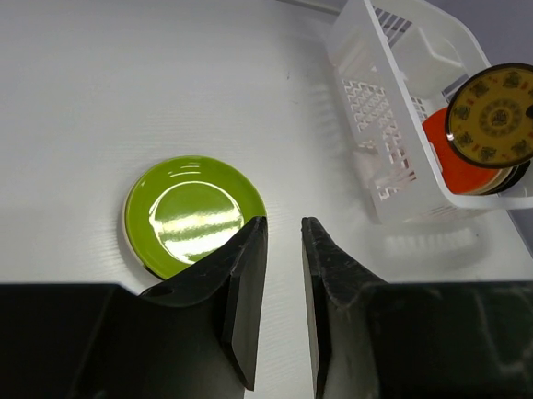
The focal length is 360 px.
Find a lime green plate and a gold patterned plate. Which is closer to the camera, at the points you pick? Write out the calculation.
Lime green plate: at (189, 203), depth ≈ 39.5 cm
Gold patterned plate: at (492, 134), depth ≈ 49.8 cm
Compare the depths: 39.5 < 49.8
Answer: lime green plate
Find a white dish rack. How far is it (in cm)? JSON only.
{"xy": [401, 54], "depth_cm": 71.7}
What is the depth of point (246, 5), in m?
0.62
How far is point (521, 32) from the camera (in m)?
0.76
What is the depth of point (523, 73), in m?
0.47
